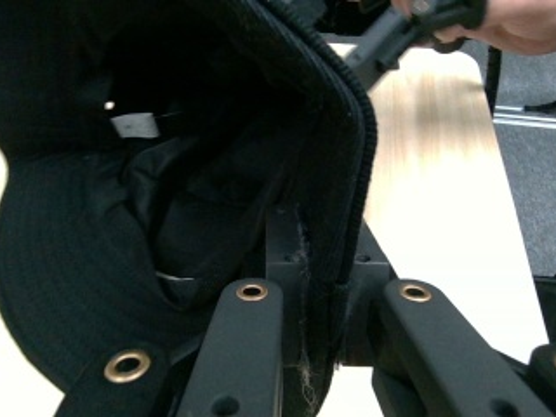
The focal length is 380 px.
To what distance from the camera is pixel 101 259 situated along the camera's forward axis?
240 mm

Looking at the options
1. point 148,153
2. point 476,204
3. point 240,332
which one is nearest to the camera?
point 240,332

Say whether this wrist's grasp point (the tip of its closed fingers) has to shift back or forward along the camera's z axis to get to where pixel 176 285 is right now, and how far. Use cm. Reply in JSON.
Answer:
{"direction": "forward", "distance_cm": 11.7}

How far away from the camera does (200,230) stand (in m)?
0.252

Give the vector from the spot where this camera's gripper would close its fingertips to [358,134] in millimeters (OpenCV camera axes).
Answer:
(7, -22, -39)

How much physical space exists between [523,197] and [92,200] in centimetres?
123.3

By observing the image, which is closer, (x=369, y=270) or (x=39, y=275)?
(x=369, y=270)

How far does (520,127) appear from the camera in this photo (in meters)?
1.309

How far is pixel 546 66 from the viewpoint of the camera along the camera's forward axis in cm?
153.8

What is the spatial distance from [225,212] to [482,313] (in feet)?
0.560

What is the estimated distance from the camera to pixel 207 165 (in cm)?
28.0

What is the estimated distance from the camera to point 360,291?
82 mm

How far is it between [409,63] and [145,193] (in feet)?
0.898

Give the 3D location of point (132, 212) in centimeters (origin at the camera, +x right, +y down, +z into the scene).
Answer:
(-10.1, 0.3, 26.3)

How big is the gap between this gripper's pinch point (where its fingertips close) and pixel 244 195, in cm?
15.5

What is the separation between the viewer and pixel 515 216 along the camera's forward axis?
25.9 cm

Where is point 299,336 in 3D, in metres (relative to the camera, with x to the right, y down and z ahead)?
(0.005, 0.029, 0.084)

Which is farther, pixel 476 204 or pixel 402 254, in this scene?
pixel 476 204

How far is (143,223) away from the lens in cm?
25.4

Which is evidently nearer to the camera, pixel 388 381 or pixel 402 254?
pixel 388 381

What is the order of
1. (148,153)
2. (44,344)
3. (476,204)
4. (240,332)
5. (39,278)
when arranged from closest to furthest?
1. (240,332)
2. (44,344)
3. (39,278)
4. (476,204)
5. (148,153)

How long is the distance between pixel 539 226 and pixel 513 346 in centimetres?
106.8

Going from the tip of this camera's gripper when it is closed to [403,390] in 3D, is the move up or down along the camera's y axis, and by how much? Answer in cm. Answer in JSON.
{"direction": "down", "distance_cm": 2.5}

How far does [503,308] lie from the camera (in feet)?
0.724

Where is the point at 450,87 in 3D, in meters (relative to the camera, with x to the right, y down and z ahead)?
(0.157, -0.110, 0.341)

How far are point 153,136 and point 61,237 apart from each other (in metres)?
0.100

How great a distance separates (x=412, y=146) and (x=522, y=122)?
51.11 inches
